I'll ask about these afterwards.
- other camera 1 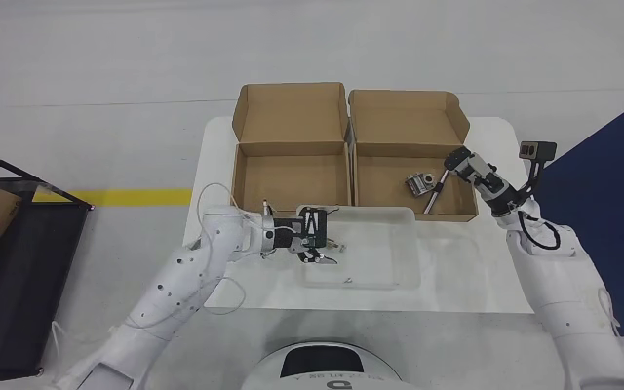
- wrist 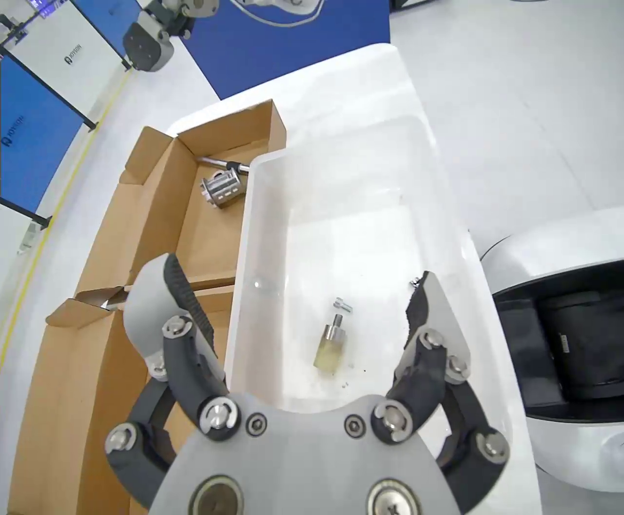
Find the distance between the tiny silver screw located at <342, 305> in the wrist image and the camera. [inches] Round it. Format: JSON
{"estimate_in": 11}

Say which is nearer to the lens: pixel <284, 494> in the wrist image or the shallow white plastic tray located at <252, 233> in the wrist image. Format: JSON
{"estimate": "pixel <284, 494> in the wrist image"}

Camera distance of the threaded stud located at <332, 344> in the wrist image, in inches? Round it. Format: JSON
{"estimate_in": 10}

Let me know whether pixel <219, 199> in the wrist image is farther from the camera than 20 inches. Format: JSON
{"estimate": false}

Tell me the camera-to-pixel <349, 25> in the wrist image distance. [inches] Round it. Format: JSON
{"estimate_in": 26}

